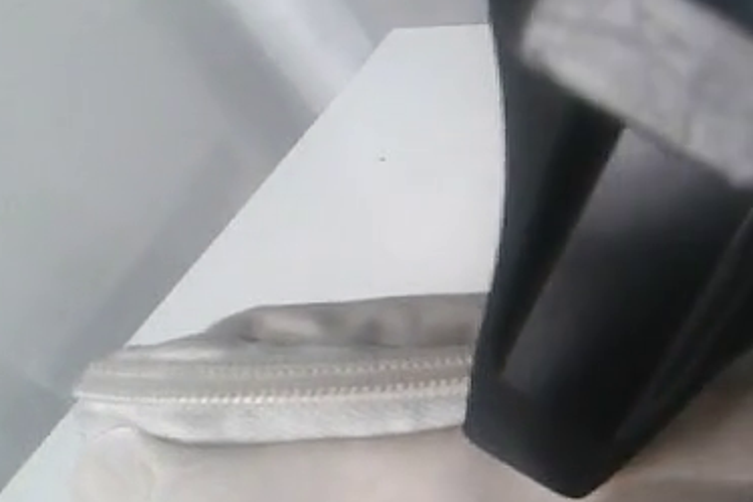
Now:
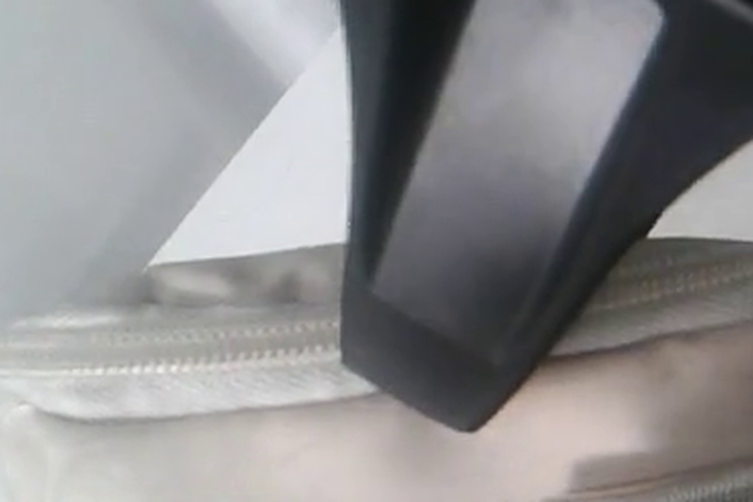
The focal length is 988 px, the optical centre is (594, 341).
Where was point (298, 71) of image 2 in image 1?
[331, 97]
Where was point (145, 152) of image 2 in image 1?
[181, 172]
